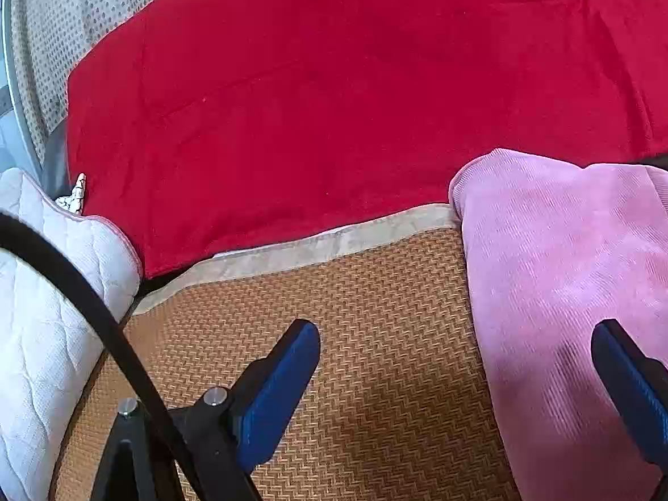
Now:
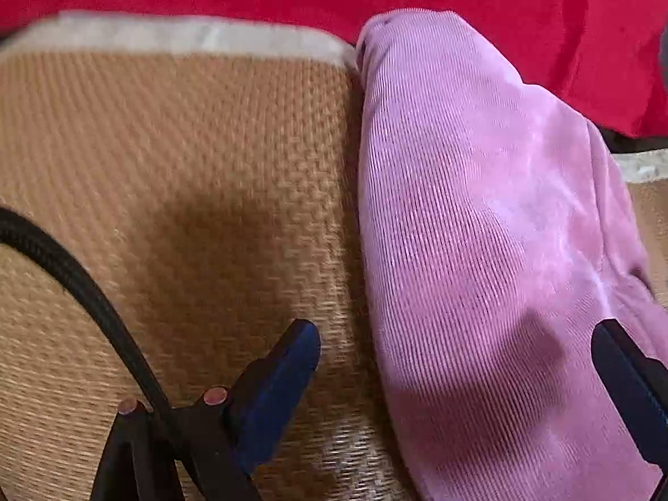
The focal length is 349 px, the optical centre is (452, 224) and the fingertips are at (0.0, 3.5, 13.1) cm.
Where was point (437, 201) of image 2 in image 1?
[514, 307]
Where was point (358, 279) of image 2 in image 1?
[488, 397]
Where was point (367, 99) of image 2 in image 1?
[464, 248]
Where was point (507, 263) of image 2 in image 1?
[574, 332]
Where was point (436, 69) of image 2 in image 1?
[498, 203]
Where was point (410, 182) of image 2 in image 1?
[495, 300]
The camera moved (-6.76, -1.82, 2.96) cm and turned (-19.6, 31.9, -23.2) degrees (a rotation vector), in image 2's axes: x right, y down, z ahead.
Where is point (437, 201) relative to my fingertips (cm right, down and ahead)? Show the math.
Match in image 1: (514, 307)
Lens distortion: small
Without the rotation = (514, 307) rotated by (19.6, -31.9, 23.2) degrees = (301, 164)
Parallax in x = 301 - 437 = -136 px
Pixels from centre = 301 - 452 = -151 px
Depth = (focal length * move right - pixels from centre * move ahead) / parallax = (349 * (-6.76) - (-151) * 2.96) / (-136) = (-2359.24 - (-446.96)) / (-136) = -1912.28 / (-136) = 14.1 cm
Right of the camera = (x - centre x) * depth / focal length = (437 - 452) * 14.1 / 349 = -0.6 cm
Down from the camera = (y - centre y) * depth / focal length = (201 - 224) * 14.1 / 349 = -0.9 cm
Offset = (right, down, depth) - fingertips = (-0.6, -0.9, 14.1) - (0.0, 3.5, 13.1) = (-0.6, -4.4, 1.0) cm
Would the fingertips close on that exact spot? no
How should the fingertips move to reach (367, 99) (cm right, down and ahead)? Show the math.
Match in image 1: (464, 248)
Lens distortion: small
Without the rotation = (464, 248) rotated by (19.6, -31.9, 23.2) degrees = (266, 78)
Parallax in x = 266 - 367 = -101 px
Pixels from centre = 266 - 452 = -186 px
Depth = (focal length * move right - pixels from centre * move ahead) / parallax = (349 * (-6.76) - (-186) * 2.96) / (-101) = (-2359.24 - (-550.56)) / (-101) = -1808.68 / (-101) = 17.9 cm
Right of the camera ~ -4.7 cm
Down from the camera ~ -6.9 cm
Offset = (right, down, depth) - fingertips = (-4.7, -6.9, 17.9) - (0.0, 3.5, 13.1) = (-4.7, -10.4, 4.8) cm
Would the fingertips close on that exact spot? no
